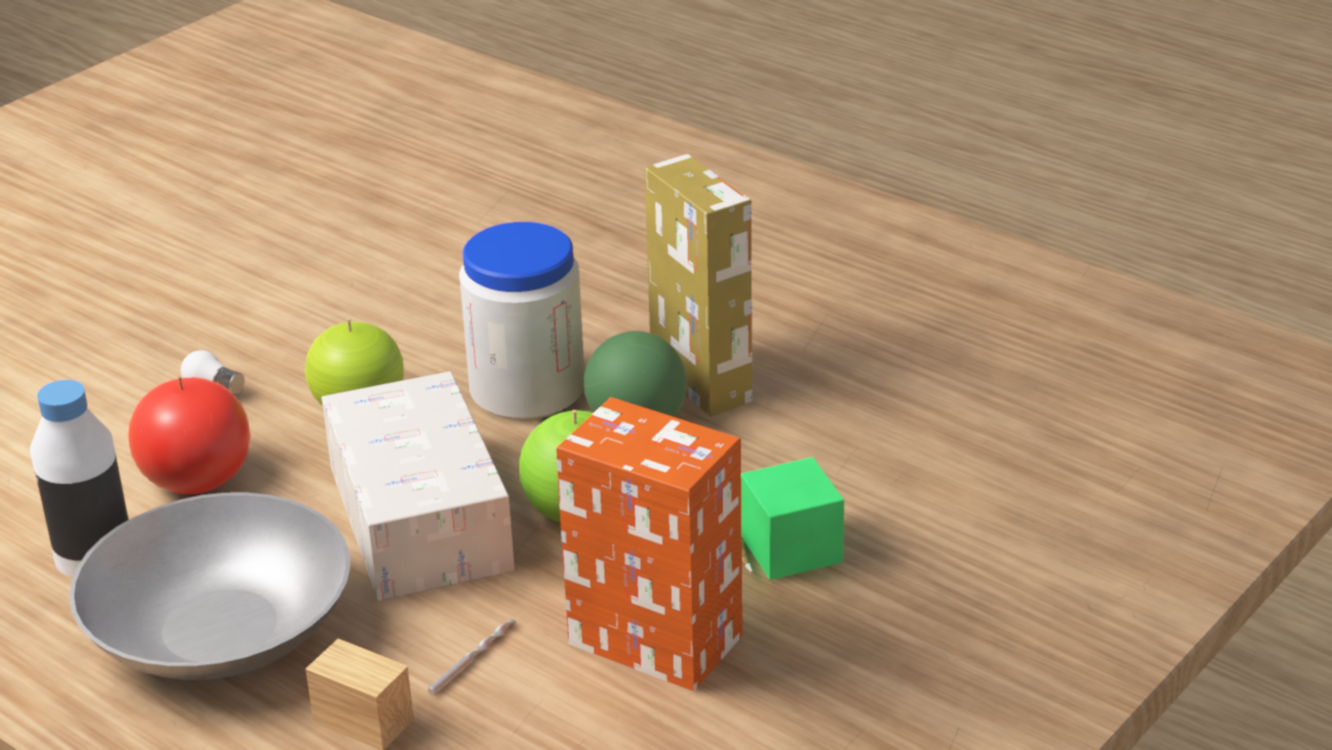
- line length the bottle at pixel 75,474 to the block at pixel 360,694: 0.26 m
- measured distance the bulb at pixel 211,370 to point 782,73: 2.16 m
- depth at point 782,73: 3.68 m
